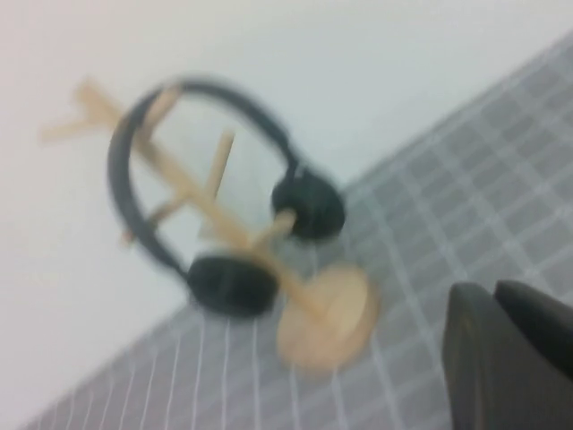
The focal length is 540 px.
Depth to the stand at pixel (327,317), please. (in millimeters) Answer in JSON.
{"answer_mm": 489}
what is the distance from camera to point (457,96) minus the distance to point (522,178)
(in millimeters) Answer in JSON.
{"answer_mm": 114}
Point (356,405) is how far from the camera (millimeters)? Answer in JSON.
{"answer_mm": 426}
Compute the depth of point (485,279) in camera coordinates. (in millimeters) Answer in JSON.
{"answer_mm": 410}
